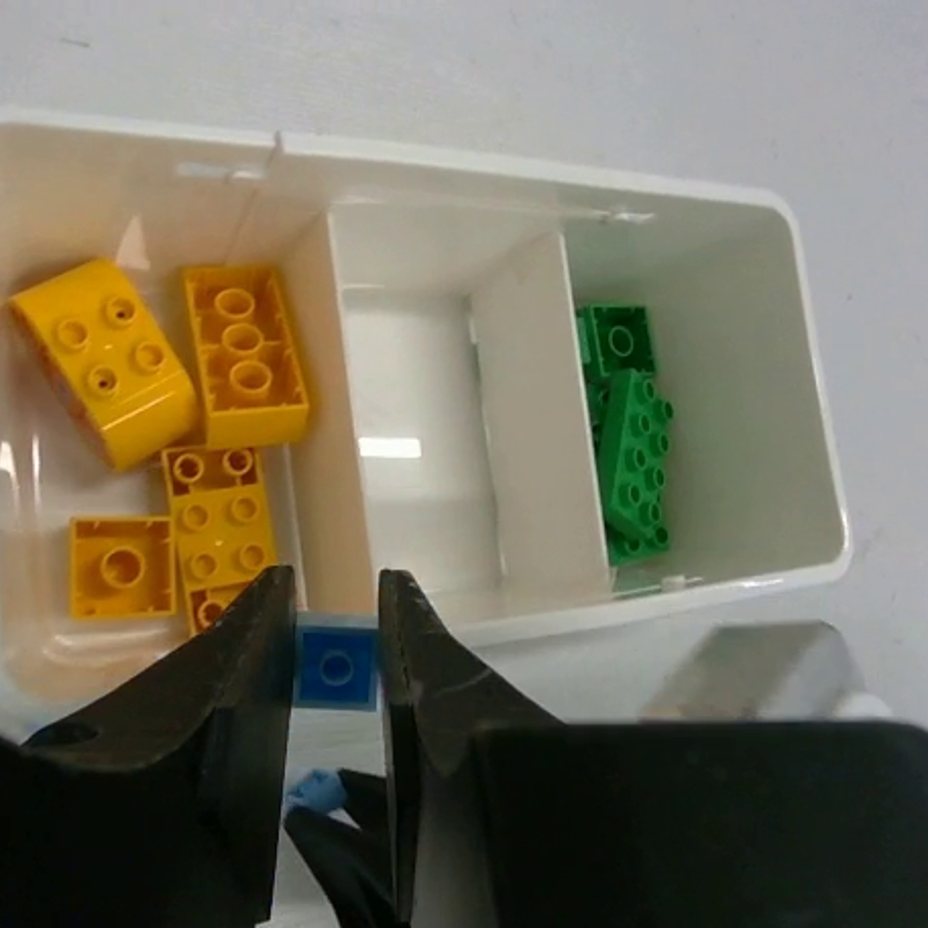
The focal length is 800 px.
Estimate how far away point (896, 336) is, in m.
0.460
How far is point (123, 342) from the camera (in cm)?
23.9
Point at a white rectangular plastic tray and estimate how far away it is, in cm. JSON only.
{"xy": [438, 265], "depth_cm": 29.7}
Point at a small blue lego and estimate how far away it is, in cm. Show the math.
Location: (338, 646)
Edge pixels: (335, 707), (338, 617)
Size in pixels = √((338 − 335)² + (707 − 617)²) = 90 px
Actual size ≈ 1.7 cm
Depth = focal length × actual size ÷ size in pixels = 800 × 1.7 ÷ 90 = 15.1 cm
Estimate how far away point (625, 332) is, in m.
0.341
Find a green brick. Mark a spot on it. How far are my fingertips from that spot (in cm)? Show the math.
Where the fingertips would meet: at (349, 586), depth ≈ 14.9 cm
Green brick: at (635, 422), depth ≈ 31.5 cm
Forward = object depth − fingertip depth = 31.5 − 14.9 = 16.6 cm
Right of the fingertips ≈ 10.7 cm
Down from the fingertips ≈ -4.7 cm
Straight-line distance = √(forward² + right² + down²) = √(16.6² + 10.7² + (-4.7)²) = 20.3 cm
